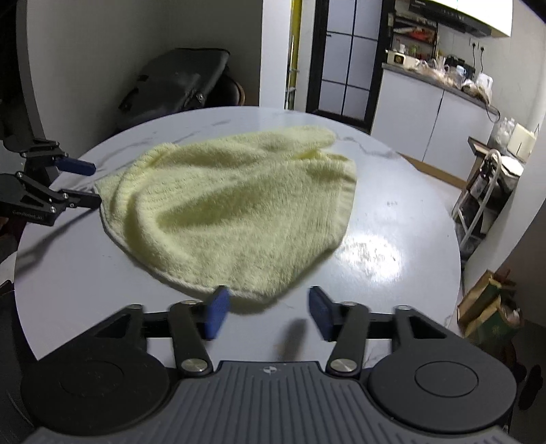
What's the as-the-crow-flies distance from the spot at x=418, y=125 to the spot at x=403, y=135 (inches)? Approx. 6.0 in.
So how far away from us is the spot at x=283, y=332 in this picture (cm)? Approx. 15.7 cm.
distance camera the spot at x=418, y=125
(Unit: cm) Approx. 157.2 cm.
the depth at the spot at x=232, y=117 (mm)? Approx. 442 mm.
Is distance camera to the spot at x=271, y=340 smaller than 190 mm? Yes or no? Yes.
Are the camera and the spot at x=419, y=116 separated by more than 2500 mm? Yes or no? No.
